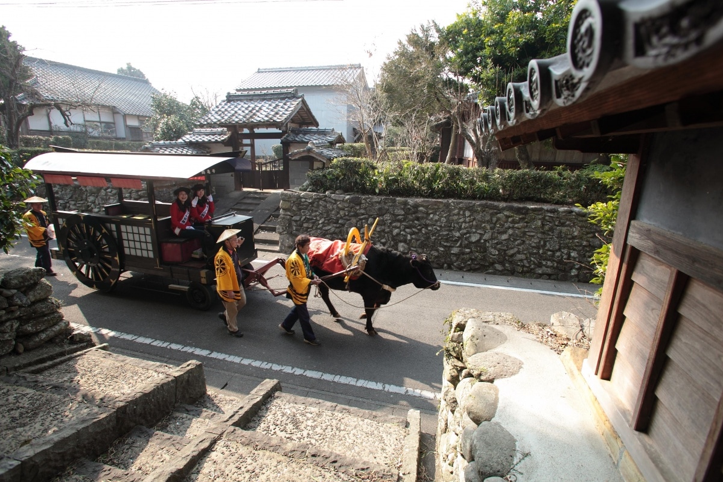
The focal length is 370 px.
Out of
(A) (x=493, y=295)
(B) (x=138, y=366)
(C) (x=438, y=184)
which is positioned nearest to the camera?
(B) (x=138, y=366)

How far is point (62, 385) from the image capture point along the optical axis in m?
3.63

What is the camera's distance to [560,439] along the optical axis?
2745mm

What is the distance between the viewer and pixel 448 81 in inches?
560

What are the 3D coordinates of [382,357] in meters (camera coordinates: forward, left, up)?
(5.77, -0.32, -1.80)

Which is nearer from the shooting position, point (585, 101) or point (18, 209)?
point (585, 101)

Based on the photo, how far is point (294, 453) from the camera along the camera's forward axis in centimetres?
308

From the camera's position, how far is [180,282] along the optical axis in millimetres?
8258

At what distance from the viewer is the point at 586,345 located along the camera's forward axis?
4049 mm

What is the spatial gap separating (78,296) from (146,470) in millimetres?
6482

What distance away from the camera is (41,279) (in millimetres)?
4844

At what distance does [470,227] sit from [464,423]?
24.2ft

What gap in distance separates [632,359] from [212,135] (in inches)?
648

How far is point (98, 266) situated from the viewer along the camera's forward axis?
7547 mm

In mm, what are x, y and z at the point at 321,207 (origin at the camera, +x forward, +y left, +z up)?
(11009, 1181, 979)

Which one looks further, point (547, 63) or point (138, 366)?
point (138, 366)

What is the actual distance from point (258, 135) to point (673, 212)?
1510 centimetres

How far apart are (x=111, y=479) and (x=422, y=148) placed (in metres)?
15.5

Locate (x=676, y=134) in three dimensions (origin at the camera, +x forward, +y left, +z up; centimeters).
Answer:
(241, -203, 69)

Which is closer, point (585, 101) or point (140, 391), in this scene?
point (585, 101)

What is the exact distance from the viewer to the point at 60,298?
7.54 meters

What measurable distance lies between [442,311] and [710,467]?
5.58 meters

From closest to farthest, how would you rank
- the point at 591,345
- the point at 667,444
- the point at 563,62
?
the point at 563,62, the point at 667,444, the point at 591,345
